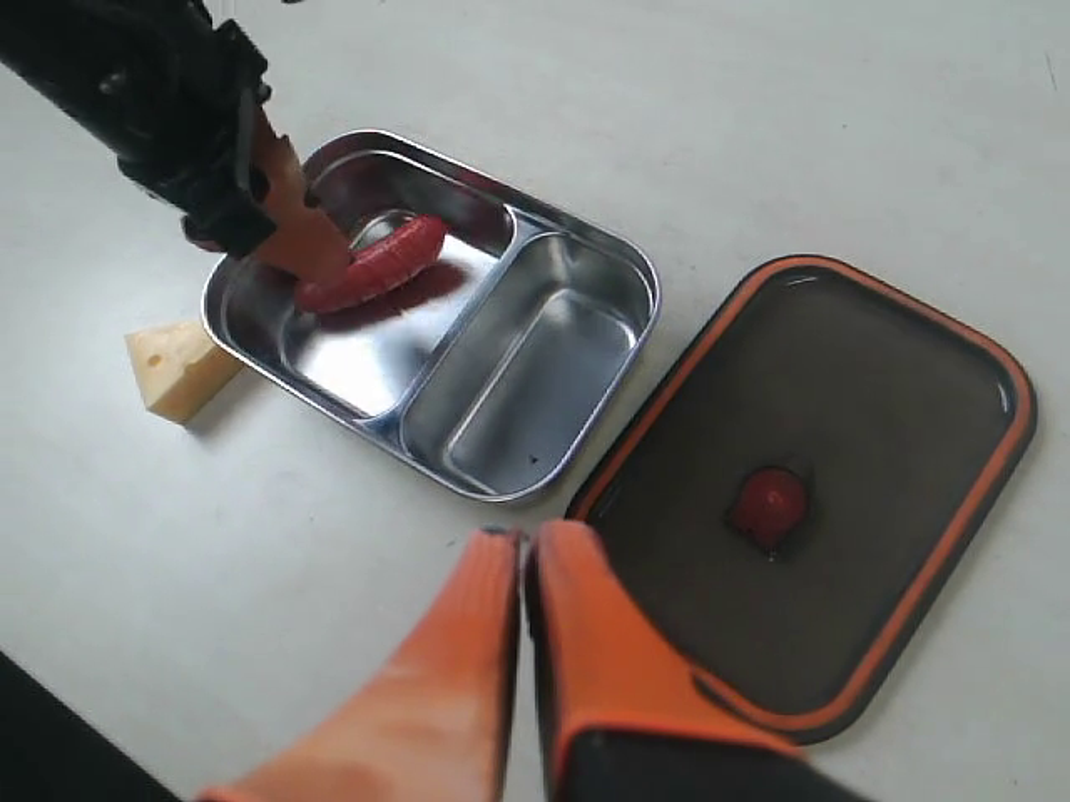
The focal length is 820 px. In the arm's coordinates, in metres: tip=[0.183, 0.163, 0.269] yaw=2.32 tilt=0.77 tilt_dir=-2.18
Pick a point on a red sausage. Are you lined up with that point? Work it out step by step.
Red sausage: at (403, 254)
Where the gripper would land, going straight down: (638, 667)
Error right in the picture: about -0.121 m
Error up in the picture: about 0.214 m
Picture right, in the arm's axes = (cos(yaw), sin(yaw)) = (cos(2.32), sin(2.32)) = (-0.681, 0.732)
Picture up, in the arm's axes = (-sin(yaw), cos(yaw)) = (-0.732, -0.681)
Move = error right * picture right + error up * picture up = -0.121 * (-0.681, 0.732) + 0.214 * (-0.732, -0.681) = (-0.074, -0.234) m
Target = tip + move = (0.183, 0.163) + (-0.074, -0.234) = (0.109, -0.071) m
Length of the move = sqrt((-0.074)^2 + (-0.234)^2) = 0.245 m
Lined up (within 0.02 m)? 0.245 >= 0.02, so no
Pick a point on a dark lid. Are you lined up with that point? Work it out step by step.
Dark lid: at (786, 508)
Where the gripper would land, going straight down: (638, 667)
Error right in the picture: about 0.072 m
Error up in the picture: about 0.068 m
Picture right, in the arm's axes = (cos(yaw), sin(yaw)) = (cos(2.32), sin(2.32)) = (-0.681, 0.732)
Picture up, in the arm's axes = (-sin(yaw), cos(yaw)) = (-0.732, -0.681)
Move = error right * picture right + error up * picture up = 0.072 * (-0.681, 0.732) + 0.068 * (-0.732, -0.681) = (-0.099, 0.006) m
Target = tip + move = (0.183, 0.163) + (-0.099, 0.006) = (0.084, 0.169) m
Length of the move = sqrt((-0.099)^2 + 0.006^2) = 0.099 m
Lined up (within 0.02 m)? 0.099 >= 0.02, so no
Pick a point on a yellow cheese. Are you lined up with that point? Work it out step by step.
Yellow cheese: at (179, 366)
Where the gripper would land, going straight down: (638, 667)
Error right in the picture: about -0.242 m
Error up in the picture: about 0.151 m
Picture right, in the arm's axes = (cos(yaw), sin(yaw)) = (cos(2.32), sin(2.32)) = (-0.681, 0.732)
Picture up, in the arm's axes = (-sin(yaw), cos(yaw)) = (-0.732, -0.681)
Move = error right * picture right + error up * picture up = -0.242 * (-0.681, 0.732) + 0.151 * (-0.732, -0.681) = (0.054, -0.280) m
Target = tip + move = (0.183, 0.163) + (0.054, -0.280) = (0.237, -0.117) m
Length of the move = sqrt(0.054^2 + (-0.280)^2) = 0.285 m
Lined up (within 0.02 m)? 0.285 >= 0.02, so no
